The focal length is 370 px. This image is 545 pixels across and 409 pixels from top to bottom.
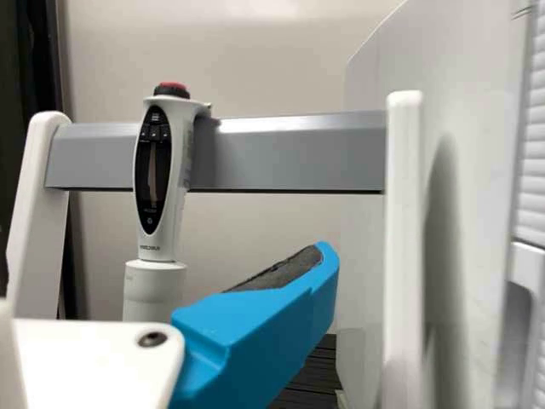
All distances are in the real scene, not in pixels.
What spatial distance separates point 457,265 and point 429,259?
0.033m

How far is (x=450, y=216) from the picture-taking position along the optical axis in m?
0.230

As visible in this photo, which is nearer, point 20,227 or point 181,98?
point 181,98

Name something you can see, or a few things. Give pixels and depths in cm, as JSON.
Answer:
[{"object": "pipette", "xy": [157, 170], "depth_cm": 23.4}, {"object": "grey bar", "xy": [281, 152], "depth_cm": 23.8}]

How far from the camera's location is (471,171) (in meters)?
0.209

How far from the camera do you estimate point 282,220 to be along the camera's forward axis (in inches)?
36.87

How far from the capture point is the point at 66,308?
1.095 m

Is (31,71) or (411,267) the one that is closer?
(411,267)

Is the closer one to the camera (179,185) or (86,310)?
(179,185)

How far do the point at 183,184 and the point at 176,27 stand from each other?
84.9 cm

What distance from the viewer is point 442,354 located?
240 mm

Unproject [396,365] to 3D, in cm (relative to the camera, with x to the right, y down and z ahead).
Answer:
(6.6, 8.6, 20.0)

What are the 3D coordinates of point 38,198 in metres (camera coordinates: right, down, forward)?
(-0.176, -0.005, 0.283)

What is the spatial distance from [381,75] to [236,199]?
2.122 feet

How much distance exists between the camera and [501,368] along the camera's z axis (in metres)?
0.185

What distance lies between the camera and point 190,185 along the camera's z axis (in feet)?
0.827

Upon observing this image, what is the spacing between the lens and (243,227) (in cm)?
96.3

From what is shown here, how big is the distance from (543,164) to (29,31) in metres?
1.203
